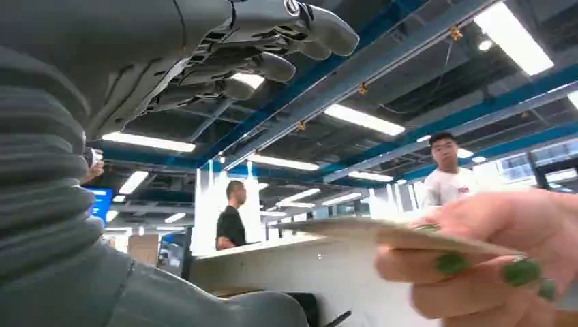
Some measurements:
Does the camera see the spot at pixel (x=444, y=27) from a shorter distance than the spot at pixel (x=331, y=245)? -> no
Guess how far the spot at pixel (x=255, y=102) is from the lens. -> roughly 3.32 m
How far apart are the spot at pixel (x=512, y=105) and the spot at pixel (x=255, y=102) in real space, point to point? -> roughly 2.81 m
Between the spot at pixel (x=462, y=123) and the spot at pixel (x=335, y=244), how far is it? -> roughly 3.42 m
